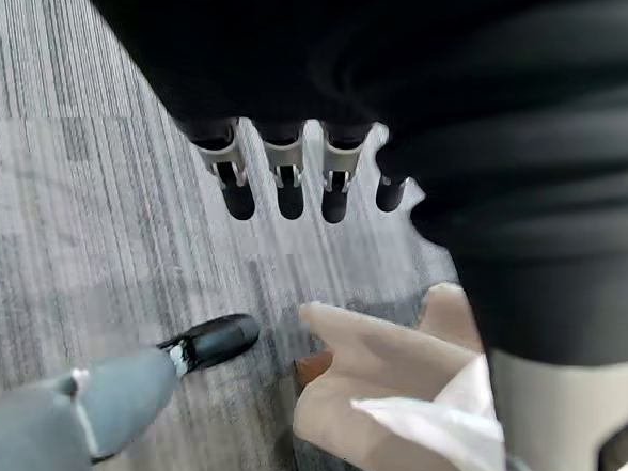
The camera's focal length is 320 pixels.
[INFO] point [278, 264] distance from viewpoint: 60.9 cm
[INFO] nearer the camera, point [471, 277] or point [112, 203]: point [471, 277]
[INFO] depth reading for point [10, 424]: 18.3 cm
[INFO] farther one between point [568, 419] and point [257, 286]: point [257, 286]
